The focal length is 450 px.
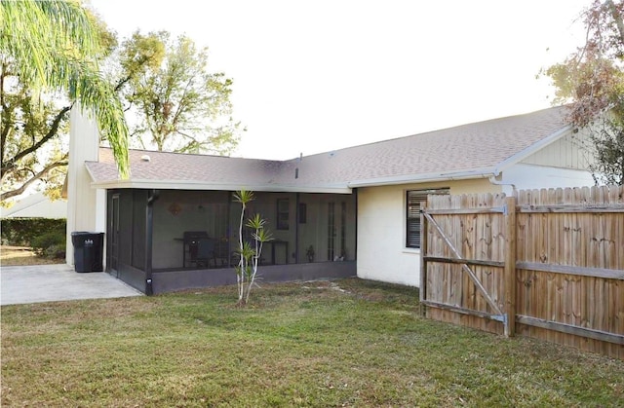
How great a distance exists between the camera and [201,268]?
1022 centimetres

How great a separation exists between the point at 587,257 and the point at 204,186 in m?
6.86

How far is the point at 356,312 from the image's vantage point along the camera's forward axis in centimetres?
737

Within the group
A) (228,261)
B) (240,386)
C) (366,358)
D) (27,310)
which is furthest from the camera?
(228,261)

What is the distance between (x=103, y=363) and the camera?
4.63m

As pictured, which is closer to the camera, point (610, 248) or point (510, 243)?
point (610, 248)

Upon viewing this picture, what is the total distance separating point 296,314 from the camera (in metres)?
7.19

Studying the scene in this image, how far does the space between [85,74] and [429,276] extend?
5.85 metres

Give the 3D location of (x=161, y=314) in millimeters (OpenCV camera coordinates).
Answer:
(-2374, 1737, 7156)

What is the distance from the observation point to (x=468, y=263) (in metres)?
6.44

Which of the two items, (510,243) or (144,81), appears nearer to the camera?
(510,243)

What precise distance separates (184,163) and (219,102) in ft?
46.7

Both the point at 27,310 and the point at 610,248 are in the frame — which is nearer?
the point at 610,248

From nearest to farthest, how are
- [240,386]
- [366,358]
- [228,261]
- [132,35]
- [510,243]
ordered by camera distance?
[240,386] < [366,358] < [510,243] < [228,261] < [132,35]

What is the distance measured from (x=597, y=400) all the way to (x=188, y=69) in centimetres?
2582

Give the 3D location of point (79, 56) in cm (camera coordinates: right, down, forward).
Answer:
(-330, -209, 644)

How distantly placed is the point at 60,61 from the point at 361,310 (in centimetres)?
575

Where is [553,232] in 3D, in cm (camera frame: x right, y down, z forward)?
(294, 34, 553)

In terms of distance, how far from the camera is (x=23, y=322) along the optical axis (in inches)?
257

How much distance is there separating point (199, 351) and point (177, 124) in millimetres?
22813

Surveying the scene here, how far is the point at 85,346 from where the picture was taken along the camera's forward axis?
5289 millimetres

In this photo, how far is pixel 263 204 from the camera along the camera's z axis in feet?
35.8

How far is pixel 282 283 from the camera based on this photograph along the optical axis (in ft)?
34.4
